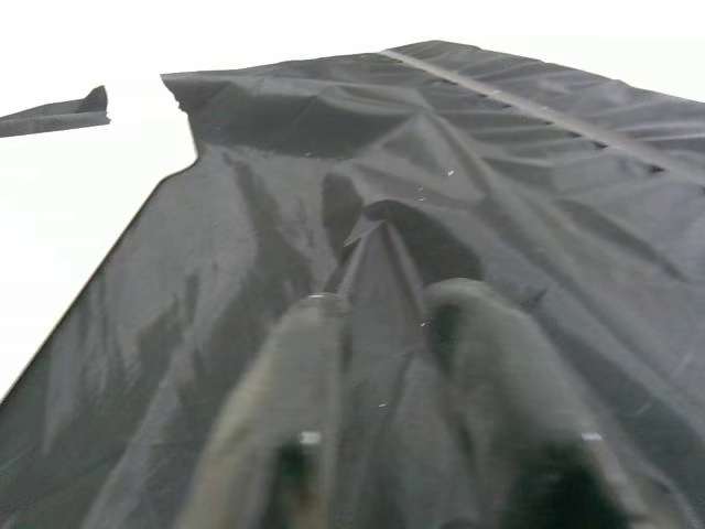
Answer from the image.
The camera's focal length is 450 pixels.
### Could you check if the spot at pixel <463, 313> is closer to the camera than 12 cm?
Yes

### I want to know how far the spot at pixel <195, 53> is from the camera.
About 44.0 cm from the camera.

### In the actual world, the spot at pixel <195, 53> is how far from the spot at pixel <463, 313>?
That's roughly 45.2 cm.

